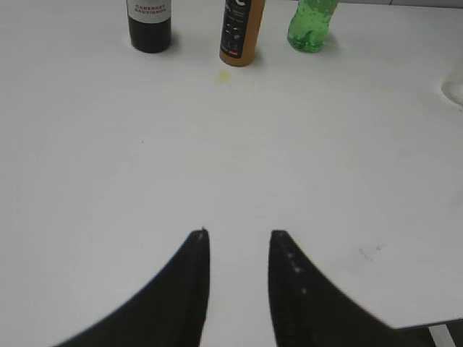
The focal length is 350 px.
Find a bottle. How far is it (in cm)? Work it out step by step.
Pixel: (148, 16)
Endpoints: (129, 26), (170, 26)
Size in pixels = 170 - 129 = 41 px
Physical size ≈ 5.7 cm
Distance from the camera = focal length × physical size / size in pixels = 350 × 5.7 / 41 = 48.7 cm
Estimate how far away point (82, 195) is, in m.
0.370
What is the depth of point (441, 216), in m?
0.399
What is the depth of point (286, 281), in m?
0.089
